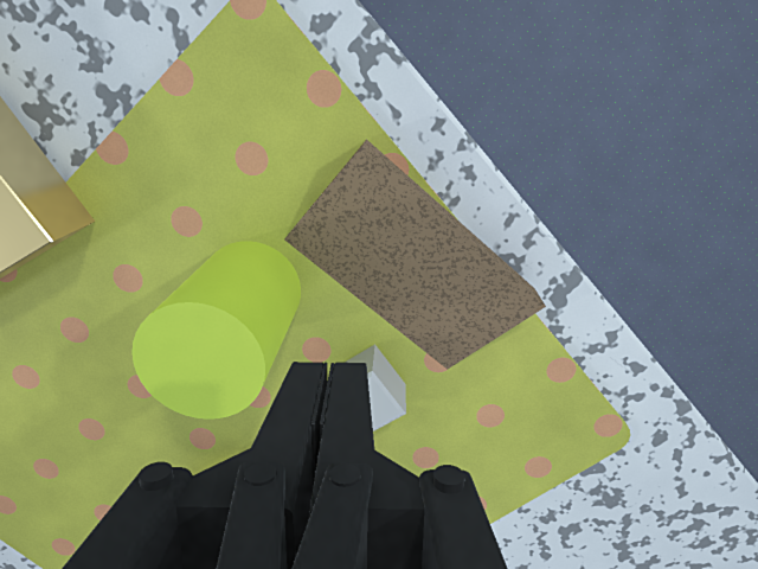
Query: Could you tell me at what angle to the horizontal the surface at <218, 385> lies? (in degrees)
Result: 0
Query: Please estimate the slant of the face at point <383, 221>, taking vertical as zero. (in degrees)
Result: 71
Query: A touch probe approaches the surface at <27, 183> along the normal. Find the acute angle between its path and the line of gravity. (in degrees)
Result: 90
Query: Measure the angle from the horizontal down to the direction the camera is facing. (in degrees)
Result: 68
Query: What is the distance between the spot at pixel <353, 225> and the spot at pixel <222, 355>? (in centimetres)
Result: 7
